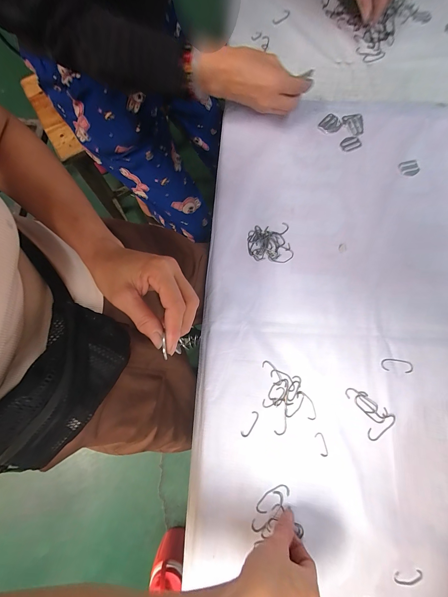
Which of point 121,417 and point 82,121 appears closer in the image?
point 121,417

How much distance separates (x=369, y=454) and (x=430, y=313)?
0.208m

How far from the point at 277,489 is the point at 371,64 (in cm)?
67.3

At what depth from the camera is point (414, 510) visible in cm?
28.9

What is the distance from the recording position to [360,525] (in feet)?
0.951

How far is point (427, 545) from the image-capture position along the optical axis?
28.1 cm

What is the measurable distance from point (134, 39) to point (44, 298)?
350 millimetres

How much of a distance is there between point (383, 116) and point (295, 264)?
0.286 m

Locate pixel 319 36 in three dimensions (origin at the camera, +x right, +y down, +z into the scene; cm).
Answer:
(17.2, -47.2, 44.0)

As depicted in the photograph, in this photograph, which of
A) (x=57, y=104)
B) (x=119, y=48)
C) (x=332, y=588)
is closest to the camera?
(x=332, y=588)

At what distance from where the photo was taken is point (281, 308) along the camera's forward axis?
34.4cm

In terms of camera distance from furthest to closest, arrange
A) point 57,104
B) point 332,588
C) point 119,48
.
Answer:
point 57,104
point 119,48
point 332,588

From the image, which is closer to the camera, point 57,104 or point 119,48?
point 119,48

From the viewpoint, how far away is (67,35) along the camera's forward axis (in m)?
0.312

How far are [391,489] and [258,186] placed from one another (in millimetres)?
446

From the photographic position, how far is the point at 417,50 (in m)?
0.411

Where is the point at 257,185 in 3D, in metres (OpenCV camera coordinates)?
(0.053, -0.178, 0.383)

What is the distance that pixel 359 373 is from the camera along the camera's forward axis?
327mm

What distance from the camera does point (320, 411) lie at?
32.0cm

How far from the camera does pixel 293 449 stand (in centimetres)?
31.3

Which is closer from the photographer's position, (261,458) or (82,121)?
(261,458)

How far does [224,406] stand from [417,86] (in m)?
0.590

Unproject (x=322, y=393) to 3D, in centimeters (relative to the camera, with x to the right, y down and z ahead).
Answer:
(13.2, 12.7, 32.4)
